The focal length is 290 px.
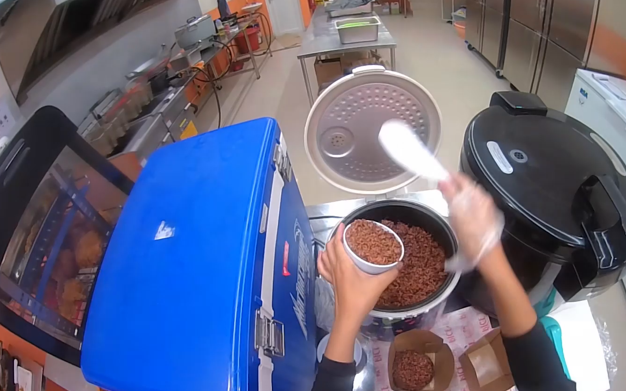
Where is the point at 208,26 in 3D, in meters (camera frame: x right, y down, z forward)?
(-1.361, -2.087, 2.956)

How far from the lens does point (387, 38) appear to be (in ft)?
6.219

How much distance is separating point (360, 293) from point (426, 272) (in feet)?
0.695

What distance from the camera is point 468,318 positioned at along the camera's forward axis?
0.541 metres

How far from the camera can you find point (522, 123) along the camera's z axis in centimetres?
43.8

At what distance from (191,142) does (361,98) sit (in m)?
0.342

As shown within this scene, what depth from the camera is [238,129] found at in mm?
536

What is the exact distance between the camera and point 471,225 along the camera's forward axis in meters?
0.284

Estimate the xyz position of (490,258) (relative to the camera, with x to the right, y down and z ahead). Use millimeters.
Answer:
(197, 68, 273)

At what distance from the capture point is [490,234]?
0.893 feet

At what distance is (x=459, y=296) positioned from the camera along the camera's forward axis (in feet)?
1.893

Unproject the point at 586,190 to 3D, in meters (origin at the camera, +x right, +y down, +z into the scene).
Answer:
(0.411, -0.021, 0.293)

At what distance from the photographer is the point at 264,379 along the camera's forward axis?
26.5cm

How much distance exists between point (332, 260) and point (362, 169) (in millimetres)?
219

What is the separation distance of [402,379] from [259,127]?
55.3 cm

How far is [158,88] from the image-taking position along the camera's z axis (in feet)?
7.163

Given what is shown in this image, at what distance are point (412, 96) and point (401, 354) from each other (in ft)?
1.662

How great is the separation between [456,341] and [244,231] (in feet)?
1.650
